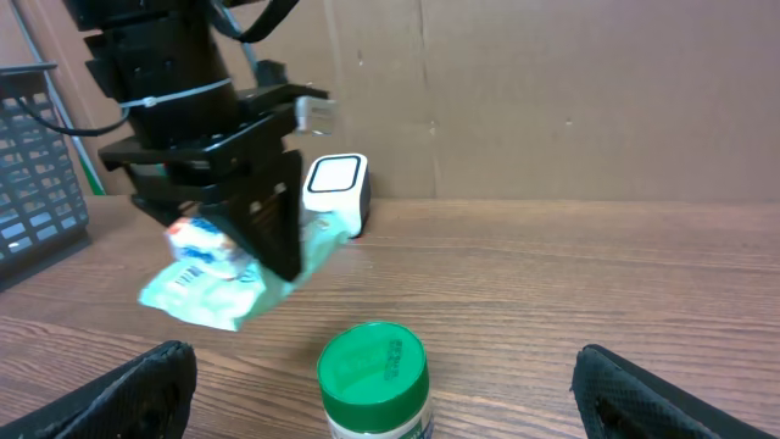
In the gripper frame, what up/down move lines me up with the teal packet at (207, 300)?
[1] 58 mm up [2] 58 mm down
2
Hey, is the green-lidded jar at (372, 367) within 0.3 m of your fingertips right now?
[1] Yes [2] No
1
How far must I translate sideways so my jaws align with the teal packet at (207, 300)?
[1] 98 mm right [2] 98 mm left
2
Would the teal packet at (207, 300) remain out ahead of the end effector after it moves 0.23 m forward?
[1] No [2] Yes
1
